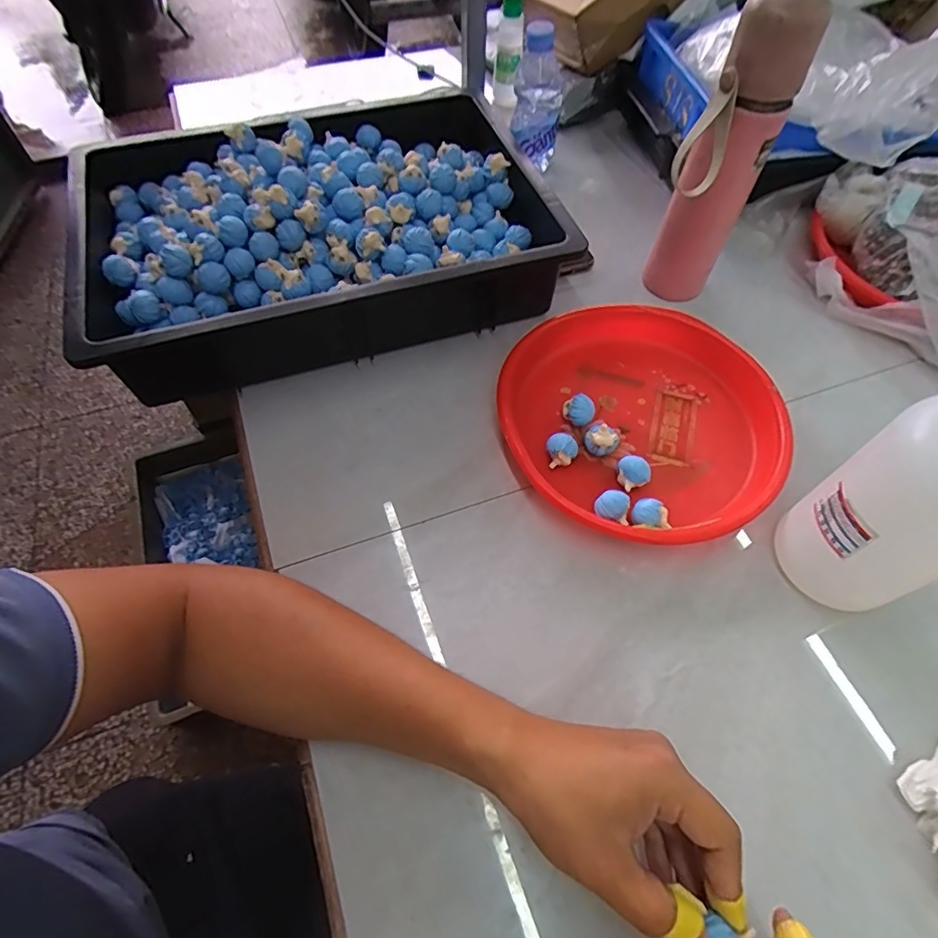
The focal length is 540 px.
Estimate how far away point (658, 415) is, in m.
0.475
